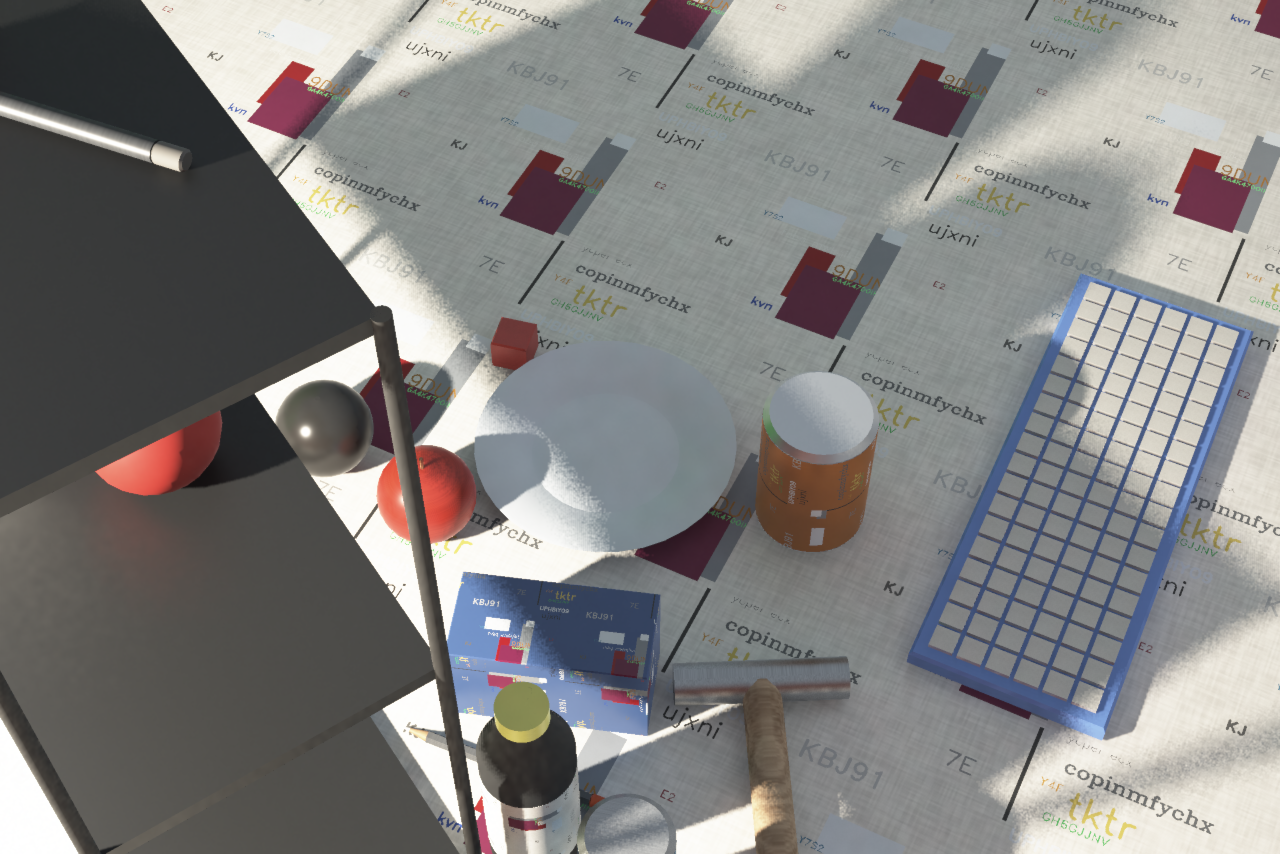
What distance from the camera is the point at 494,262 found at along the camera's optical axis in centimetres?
142.3

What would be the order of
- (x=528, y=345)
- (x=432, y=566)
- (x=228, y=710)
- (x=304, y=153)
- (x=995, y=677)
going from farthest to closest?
(x=304, y=153) → (x=528, y=345) → (x=995, y=677) → (x=228, y=710) → (x=432, y=566)

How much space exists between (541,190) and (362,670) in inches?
25.16

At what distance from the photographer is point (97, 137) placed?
744mm

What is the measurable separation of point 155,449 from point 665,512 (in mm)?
436

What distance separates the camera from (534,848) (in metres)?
1.09

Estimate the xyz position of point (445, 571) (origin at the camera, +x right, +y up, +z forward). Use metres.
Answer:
(-0.129, -0.096, 1.259)

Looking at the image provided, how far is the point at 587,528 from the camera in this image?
1265mm

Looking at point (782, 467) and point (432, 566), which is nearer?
point (432, 566)

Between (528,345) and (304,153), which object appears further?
(304,153)

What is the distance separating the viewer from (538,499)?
1.28 metres

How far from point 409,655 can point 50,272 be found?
0.28 meters

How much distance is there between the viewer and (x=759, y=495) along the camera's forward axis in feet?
4.12

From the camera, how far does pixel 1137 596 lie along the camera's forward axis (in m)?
1.23

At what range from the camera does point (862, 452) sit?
3.893 feet

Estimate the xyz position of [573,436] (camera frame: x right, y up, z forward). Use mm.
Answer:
(-46, -7, 1320)

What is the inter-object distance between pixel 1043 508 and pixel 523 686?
16.73 inches
